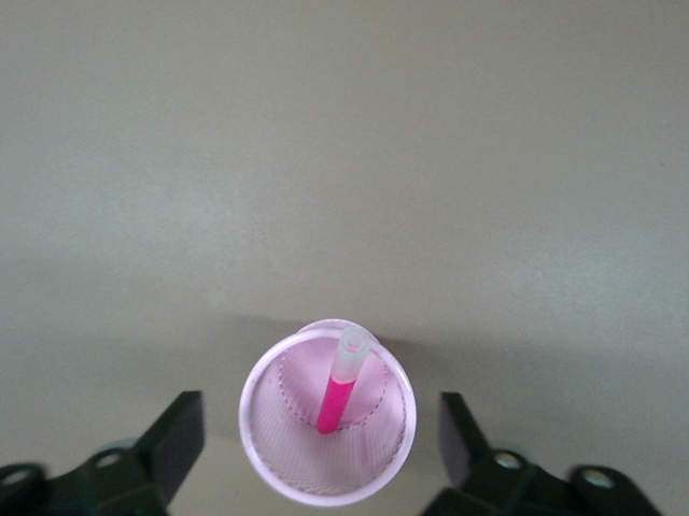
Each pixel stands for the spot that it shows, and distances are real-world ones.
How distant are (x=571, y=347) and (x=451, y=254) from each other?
113 mm

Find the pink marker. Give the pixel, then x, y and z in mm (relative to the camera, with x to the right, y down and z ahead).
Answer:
[336, 402], at (-6, 81, 241)

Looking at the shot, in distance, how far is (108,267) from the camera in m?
0.308

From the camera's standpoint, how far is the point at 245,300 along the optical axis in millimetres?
308

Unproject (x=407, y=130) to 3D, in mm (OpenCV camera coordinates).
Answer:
(45, -100, 315)

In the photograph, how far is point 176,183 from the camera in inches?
12.25

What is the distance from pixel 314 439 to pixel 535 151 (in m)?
0.263

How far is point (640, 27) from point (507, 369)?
28.2 centimetres

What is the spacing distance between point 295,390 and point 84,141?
24.5 cm

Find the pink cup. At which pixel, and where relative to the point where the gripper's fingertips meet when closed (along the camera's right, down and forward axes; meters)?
[269,452], offset (-0.032, 0.042, 0.064)

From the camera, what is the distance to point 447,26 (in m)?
0.319

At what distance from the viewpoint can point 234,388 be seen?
1.000 ft

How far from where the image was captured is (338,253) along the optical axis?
310mm

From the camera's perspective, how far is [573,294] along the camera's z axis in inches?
12.20

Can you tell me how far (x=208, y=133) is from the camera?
313 mm

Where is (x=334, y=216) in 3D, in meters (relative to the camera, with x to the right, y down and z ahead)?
(-0.010, -0.034, 0.311)
